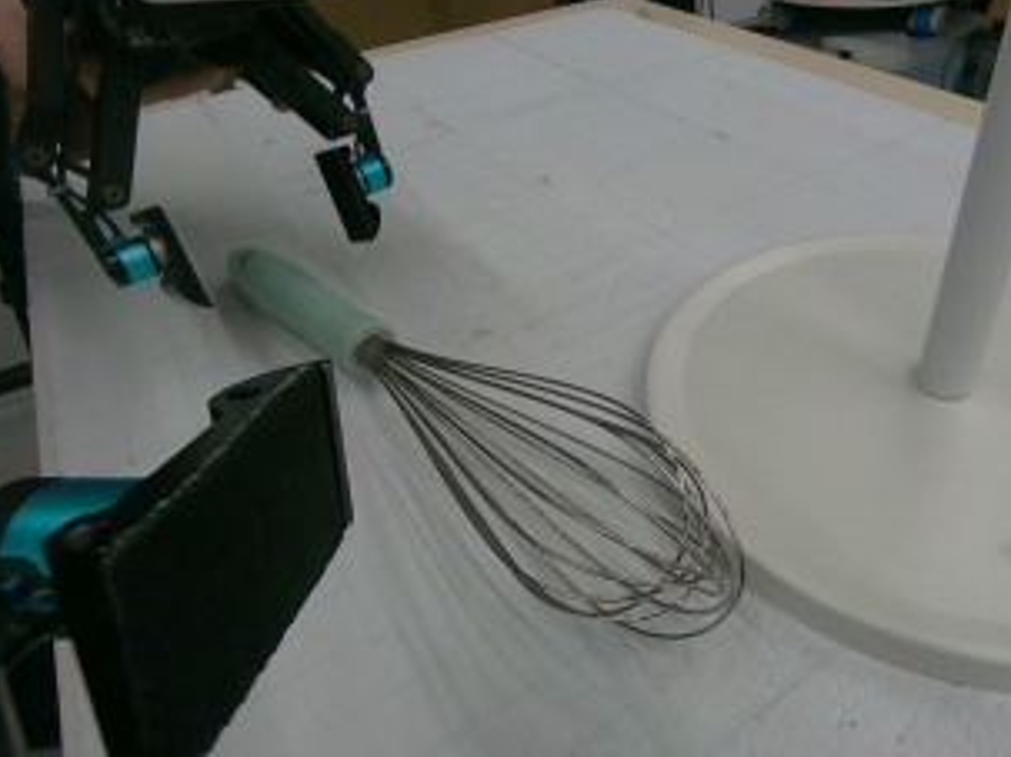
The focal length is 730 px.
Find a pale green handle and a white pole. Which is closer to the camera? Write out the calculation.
Pale green handle: pixel (278, 285), depth: about 30.2 cm
White pole: pixel (1005, 198), depth: about 20.3 cm
Compare the depths: 20.3 < 30.2
Closer to the camera: white pole
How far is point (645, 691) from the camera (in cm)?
18.4
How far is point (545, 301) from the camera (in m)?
0.32
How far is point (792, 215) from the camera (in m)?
0.37
